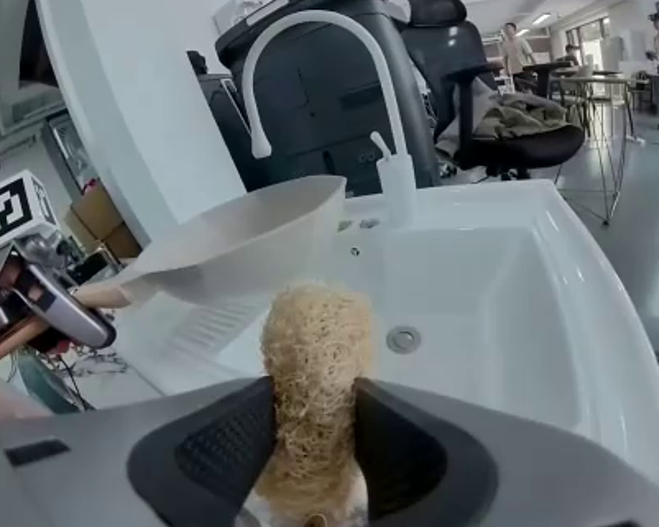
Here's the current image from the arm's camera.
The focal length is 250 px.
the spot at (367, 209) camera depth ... 49.8 centimetres
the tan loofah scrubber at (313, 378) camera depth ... 9.5 centimetres
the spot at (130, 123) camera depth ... 38.7 centimetres
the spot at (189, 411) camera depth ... 6.8 centimetres
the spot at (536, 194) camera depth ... 33.0 centimetres
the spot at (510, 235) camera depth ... 30.4 centimetres
